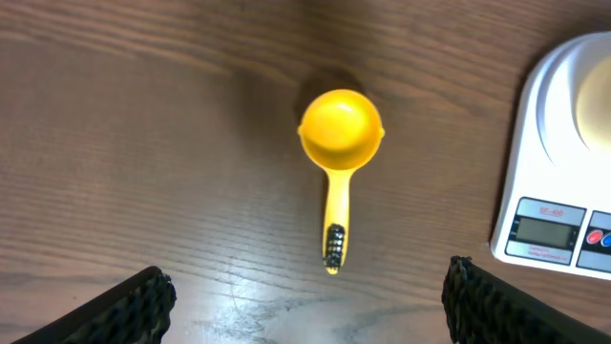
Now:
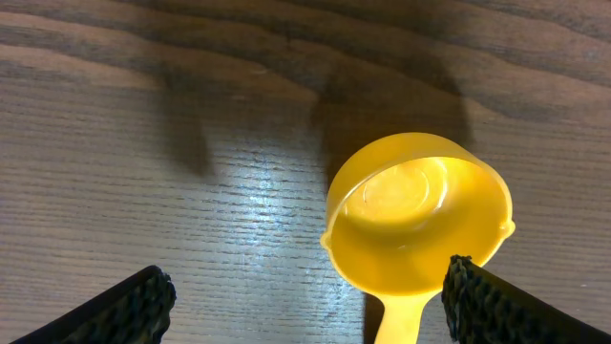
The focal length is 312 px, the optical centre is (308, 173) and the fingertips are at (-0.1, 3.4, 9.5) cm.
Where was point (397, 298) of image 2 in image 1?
[335, 173]
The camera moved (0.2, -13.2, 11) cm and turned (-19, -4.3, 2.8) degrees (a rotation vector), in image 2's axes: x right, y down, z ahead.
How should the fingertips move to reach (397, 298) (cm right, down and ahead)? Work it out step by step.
Match in image 1: (335, 173)
Lens distortion: small
With the camera's turn undone = (335, 173) rotated by (19, 4.3, -2.8) degrees = (359, 63)
Disparity in y = 63 - 298 = -235 px
Pixels from centre = 63 - 173 = -110 px
Depth = (focal length × move down - pixels from centre × move ahead) / disparity = (312 × (-13.2) - (-110) × 11) / (-235) = (-4118.4 - (-1210)) / (-235) = -2908.4 / (-235) = 12.4 cm
Right of the camera = (x - centre x) × depth / focal length = (397 - 308) × 12.4 / 312 = 3.5 cm
Down from the camera = (y - centre y) × depth / focal length = (298 - 173) × 12.4 / 312 = 5.0 cm
Offset = (right, down, depth) - fingertips = (3.5, 5.0, 12.4) - (-0.1, 3.4, 9.5) = (3.6, 1.6, 2.9) cm
Between the fingers? no
